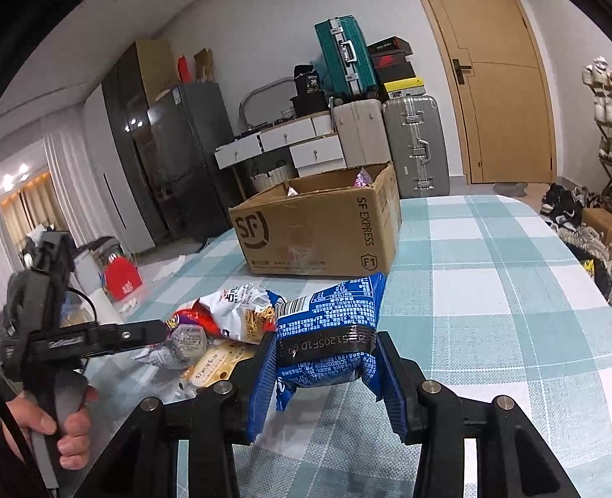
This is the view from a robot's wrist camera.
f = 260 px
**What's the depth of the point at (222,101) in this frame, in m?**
2.390

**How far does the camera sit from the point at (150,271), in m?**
0.976

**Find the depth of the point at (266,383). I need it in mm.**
83

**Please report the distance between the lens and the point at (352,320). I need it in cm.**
10.4

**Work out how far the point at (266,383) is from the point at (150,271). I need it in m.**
1.116

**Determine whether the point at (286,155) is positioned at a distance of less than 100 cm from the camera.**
no

